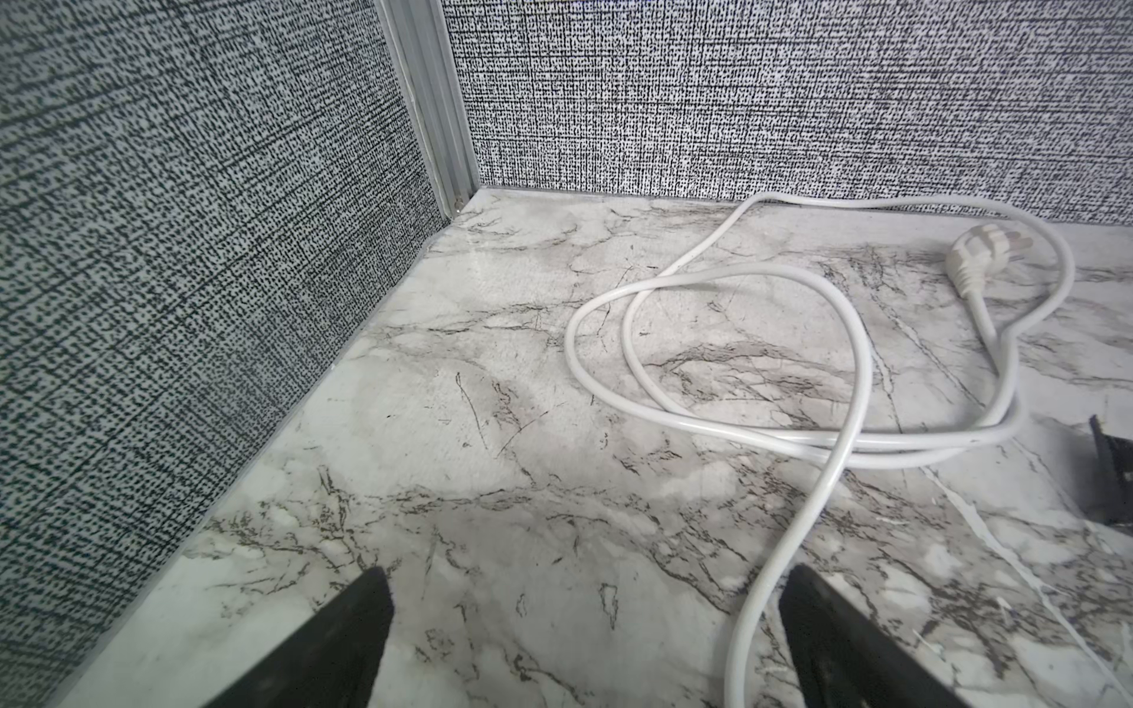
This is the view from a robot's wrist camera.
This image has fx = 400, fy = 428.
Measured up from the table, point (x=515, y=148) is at 2.5 cm.
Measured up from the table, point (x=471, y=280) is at 0.0 cm.
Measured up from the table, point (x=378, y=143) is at 5.6 cm.
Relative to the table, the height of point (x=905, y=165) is 2.5 cm.
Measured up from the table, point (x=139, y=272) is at 7.0 cm.
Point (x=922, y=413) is 0.0 cm above the table.
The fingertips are 8.0 cm off the table.
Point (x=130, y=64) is 14.5 cm above the table.
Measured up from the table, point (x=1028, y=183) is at 1.7 cm.
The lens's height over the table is 18.3 cm.
